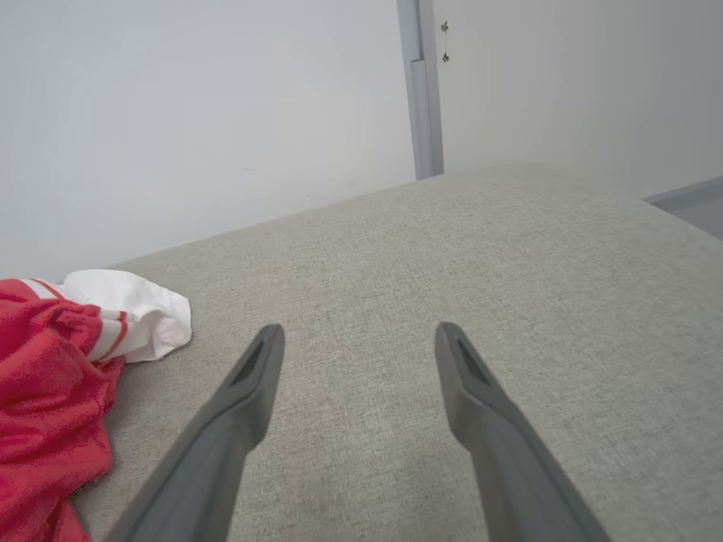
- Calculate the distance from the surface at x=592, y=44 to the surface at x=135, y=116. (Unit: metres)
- Roughly 0.676 metres in a straight line.
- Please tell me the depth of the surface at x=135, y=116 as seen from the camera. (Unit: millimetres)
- It's roughly 471 millimetres from the lens.
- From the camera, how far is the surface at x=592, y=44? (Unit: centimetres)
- Somewhere near 60.3 centimetres.
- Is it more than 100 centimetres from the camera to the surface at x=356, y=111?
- nope
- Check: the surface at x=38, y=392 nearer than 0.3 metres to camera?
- yep
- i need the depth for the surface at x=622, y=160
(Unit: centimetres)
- It's roughly 71.2 centimetres from the lens.
